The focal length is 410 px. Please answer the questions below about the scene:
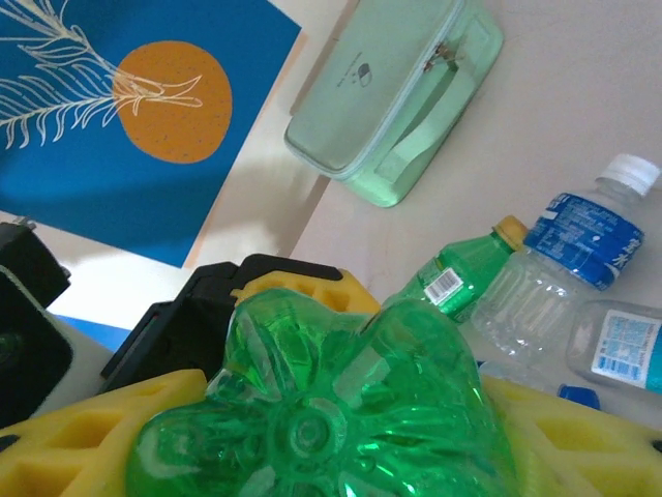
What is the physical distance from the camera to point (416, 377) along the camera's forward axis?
2.60 inches

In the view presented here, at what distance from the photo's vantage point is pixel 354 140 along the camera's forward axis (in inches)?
18.03

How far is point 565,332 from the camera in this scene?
0.275 m

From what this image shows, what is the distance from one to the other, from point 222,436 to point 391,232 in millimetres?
445

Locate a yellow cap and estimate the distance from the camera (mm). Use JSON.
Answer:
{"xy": [511, 231], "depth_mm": 325}

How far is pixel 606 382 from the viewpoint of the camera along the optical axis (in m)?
0.249

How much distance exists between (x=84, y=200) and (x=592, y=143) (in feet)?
1.915

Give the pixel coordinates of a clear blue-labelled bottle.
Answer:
(579,243)

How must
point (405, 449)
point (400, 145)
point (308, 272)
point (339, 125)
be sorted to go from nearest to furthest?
point (405, 449)
point (308, 272)
point (400, 145)
point (339, 125)

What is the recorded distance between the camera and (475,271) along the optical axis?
1.085 ft

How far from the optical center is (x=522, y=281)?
29.0 cm

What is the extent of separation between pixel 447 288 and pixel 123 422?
299 mm

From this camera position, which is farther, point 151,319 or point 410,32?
point 410,32

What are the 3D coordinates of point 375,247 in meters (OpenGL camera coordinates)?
(0.058, 0.001, -0.505)

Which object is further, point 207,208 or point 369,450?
point 207,208

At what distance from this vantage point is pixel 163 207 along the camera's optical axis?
0.591m

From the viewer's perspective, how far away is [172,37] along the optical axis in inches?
20.52

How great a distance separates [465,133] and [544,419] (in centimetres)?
43.4

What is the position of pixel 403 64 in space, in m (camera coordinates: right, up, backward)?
(0.081, 0.199, -0.438)
